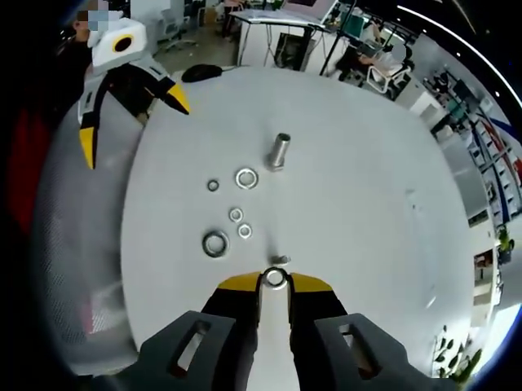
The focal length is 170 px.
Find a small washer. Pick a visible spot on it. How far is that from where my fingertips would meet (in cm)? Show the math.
Where the fingertips would meet: at (272, 277), depth ≈ 12.5 cm
Small washer: at (245, 171), depth ≈ 26.0 cm
Ahead = object depth - fingertip depth = 26.0 - 12.5 = 13.5 cm
Right of the fingertips ≈ -3.6 cm
Down from the fingertips ≈ -10.3 cm
Straight-line distance = √(ahead² + right² + down²) = √(13.5² + (-3.6)² + (-10.3)²) = 17.4 cm
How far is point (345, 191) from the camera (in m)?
0.28
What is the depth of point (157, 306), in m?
0.16
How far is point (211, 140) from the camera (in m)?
0.28
